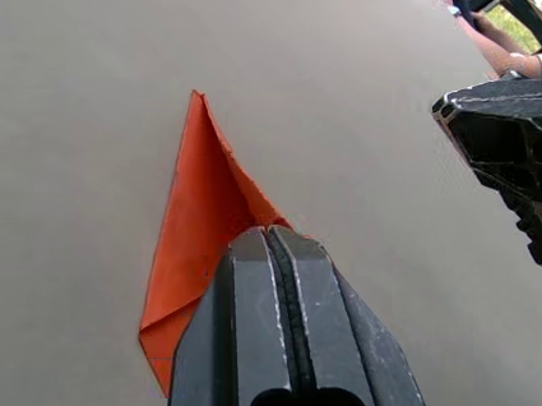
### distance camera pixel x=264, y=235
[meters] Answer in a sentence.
The camera is separated from pixel x=264, y=235 by 0.089 m.

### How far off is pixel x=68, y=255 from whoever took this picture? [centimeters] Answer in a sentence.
Pixel x=68, y=255 is at a depth of 12.2 cm.

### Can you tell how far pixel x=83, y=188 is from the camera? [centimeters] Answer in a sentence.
In camera coordinates, pixel x=83, y=188 has a depth of 13.6 cm.

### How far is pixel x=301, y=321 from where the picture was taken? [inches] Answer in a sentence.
The z-distance from the camera to pixel x=301, y=321 is 2.7 in.

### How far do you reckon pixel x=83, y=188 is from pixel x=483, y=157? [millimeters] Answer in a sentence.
Going straight from pixel x=83, y=188 to pixel x=483, y=157 covers 113 mm.

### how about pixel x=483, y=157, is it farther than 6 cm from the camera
Yes

